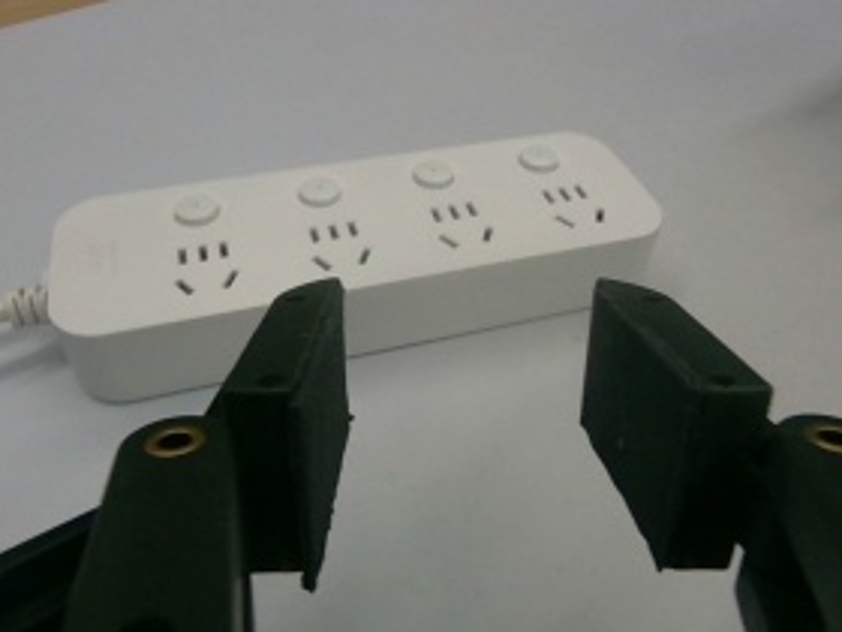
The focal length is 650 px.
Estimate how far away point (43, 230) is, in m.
0.257
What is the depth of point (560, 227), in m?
0.221
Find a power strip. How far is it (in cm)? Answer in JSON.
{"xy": [464, 236], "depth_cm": 21.6}
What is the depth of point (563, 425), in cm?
20.4
